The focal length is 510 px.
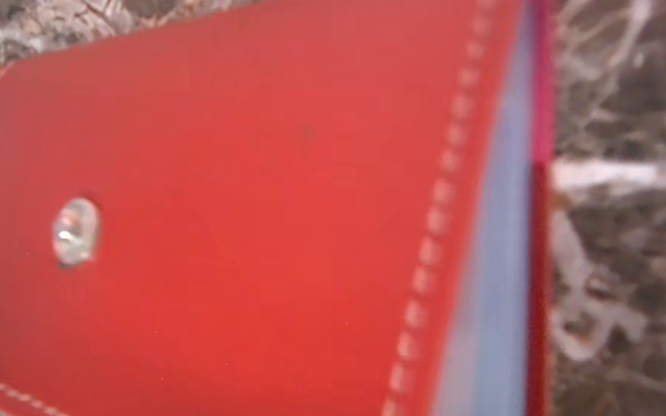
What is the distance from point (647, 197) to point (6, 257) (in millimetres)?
95

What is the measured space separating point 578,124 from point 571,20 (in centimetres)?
1.4

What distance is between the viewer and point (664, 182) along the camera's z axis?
76 millimetres

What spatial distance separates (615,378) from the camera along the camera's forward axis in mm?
75

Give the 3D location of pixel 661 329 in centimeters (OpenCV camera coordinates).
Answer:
(4.3, 1.6, 7.4)

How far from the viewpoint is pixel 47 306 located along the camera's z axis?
2.66 inches

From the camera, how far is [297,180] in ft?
0.202

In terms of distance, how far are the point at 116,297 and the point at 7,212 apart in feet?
0.109

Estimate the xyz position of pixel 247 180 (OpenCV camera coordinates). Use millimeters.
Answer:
(-11, -3, 64)

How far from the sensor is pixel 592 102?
0.080 meters

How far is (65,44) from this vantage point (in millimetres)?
122

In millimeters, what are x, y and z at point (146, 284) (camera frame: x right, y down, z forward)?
(-25, 9, 63)

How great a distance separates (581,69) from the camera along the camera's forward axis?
0.081 metres

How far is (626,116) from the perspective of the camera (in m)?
0.079

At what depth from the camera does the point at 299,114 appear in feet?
0.214

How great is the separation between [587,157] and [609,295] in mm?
18
